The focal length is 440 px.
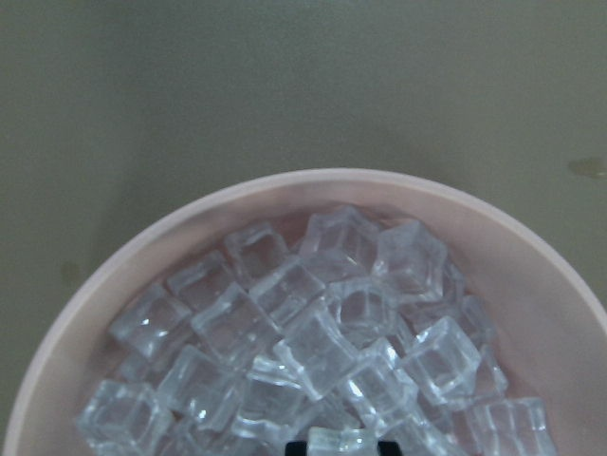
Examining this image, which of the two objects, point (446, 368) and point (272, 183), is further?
point (446, 368)

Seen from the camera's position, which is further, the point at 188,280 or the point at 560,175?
the point at 560,175

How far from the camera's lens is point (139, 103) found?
219 mm

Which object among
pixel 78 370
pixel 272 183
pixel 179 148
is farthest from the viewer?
pixel 179 148

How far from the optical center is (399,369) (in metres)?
0.17

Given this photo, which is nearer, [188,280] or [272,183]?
[272,183]

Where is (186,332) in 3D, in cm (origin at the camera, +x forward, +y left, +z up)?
(16.9, 4.6, -4.1)

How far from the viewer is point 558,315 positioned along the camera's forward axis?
5.98 inches

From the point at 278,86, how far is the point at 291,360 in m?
0.14

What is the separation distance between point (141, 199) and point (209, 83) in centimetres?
6.8

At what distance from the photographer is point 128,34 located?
0.22 meters

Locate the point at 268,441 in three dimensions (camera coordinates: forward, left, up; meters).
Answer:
(0.164, 0.013, -0.080)

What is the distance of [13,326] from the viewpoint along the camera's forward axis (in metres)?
0.22

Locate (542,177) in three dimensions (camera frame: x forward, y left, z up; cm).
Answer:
(23.9, -12.9, 2.7)

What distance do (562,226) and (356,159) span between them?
121mm

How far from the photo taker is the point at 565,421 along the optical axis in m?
0.17

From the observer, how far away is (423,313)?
0.582ft

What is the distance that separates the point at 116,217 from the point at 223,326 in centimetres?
9.3

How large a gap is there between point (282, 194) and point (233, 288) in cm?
5.0

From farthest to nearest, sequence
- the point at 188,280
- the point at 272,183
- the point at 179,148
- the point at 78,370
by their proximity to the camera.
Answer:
the point at 179,148 → the point at 188,280 → the point at 78,370 → the point at 272,183

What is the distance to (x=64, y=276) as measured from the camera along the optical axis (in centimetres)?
22.0

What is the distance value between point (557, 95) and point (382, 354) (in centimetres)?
17.4

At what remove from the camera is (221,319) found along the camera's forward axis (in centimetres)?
16.9
